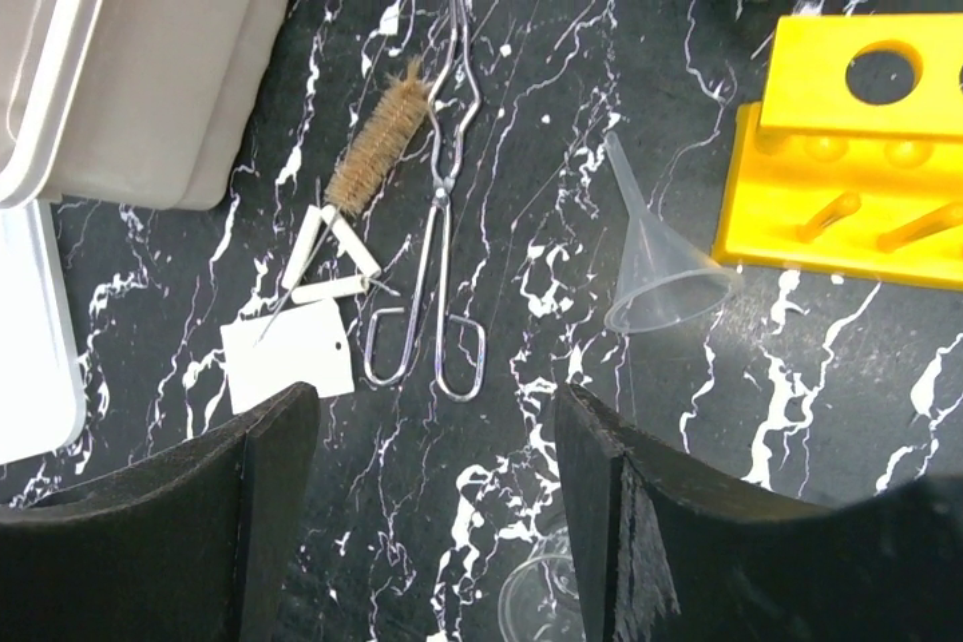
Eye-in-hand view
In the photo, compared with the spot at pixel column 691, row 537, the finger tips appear higher.
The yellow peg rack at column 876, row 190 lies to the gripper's right.
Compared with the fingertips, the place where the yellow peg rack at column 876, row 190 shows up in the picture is higher.
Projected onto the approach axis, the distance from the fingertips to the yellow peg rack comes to 127 millimetres.
